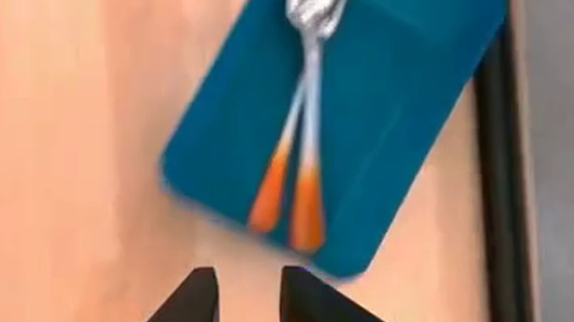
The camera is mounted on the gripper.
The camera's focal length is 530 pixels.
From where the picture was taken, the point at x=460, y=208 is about 377mm away.
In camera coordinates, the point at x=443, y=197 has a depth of 374mm.
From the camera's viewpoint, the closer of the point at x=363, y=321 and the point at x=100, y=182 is the point at x=363, y=321.
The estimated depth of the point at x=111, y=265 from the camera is 322mm.
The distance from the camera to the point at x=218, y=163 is 339mm.
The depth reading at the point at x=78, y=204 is 321mm.
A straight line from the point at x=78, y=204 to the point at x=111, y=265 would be 45mm long.
